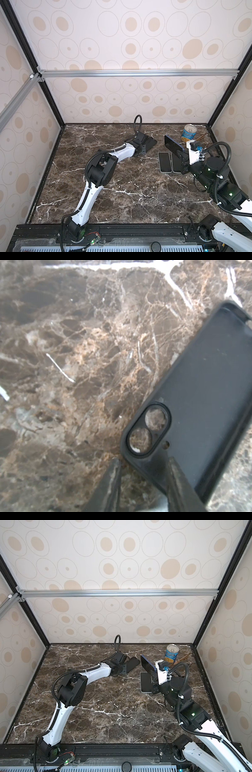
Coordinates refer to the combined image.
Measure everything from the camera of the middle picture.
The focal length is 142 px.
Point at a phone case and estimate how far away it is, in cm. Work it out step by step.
Position in the image: (215, 390)
Opposite edges: (166, 374), (245, 431)
Span in the image = √((245 − 166)² + (431 − 374)²) = 97 px
True span ≈ 7.7 cm
Depth = focal length × true span / span in the image = 142 × 7.7 / 97 = 11.3 cm
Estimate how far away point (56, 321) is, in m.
0.107
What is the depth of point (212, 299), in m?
0.130
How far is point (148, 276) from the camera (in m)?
0.124
